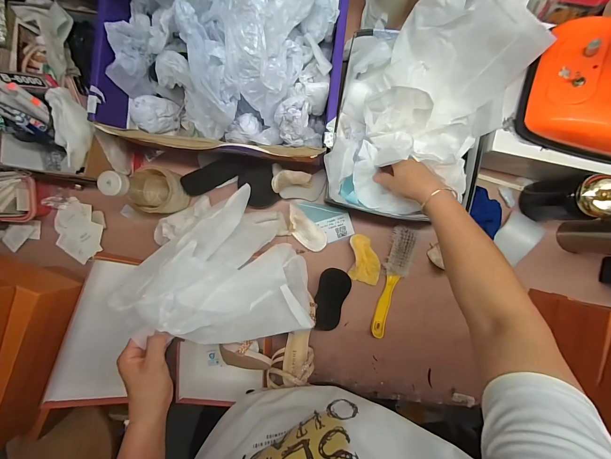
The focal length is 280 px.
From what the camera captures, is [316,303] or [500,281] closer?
[500,281]

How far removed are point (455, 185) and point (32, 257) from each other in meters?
0.889

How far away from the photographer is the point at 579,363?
0.435 m

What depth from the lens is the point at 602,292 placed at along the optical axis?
1.912 feet

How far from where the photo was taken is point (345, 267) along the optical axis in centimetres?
60.6

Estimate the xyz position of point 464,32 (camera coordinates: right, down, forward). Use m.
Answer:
(0.252, -0.311, 0.444)

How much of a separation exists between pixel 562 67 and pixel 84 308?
0.883 meters

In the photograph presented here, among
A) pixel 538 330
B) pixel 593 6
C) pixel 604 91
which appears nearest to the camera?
pixel 538 330

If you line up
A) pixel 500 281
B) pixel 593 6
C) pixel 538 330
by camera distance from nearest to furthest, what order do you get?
pixel 538 330
pixel 500 281
pixel 593 6

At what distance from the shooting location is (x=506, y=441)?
225 millimetres

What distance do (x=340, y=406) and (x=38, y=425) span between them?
60.1cm

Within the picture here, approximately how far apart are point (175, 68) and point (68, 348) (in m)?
0.527

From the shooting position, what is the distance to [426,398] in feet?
1.950

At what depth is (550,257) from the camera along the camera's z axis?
59.0 cm

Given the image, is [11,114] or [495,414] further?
[11,114]

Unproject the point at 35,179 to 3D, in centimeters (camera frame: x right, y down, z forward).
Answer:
(-56.0, -10.3, 58.2)

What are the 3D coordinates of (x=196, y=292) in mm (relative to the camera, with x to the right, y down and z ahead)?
(-161, 93, 415)

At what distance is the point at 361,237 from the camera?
59.5 centimetres

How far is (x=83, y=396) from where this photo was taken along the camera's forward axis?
0.550 m

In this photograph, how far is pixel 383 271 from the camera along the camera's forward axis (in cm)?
59.3

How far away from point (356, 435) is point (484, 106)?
1.754 feet

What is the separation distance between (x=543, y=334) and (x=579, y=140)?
1.080ft

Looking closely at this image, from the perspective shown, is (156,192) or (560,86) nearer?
(560,86)
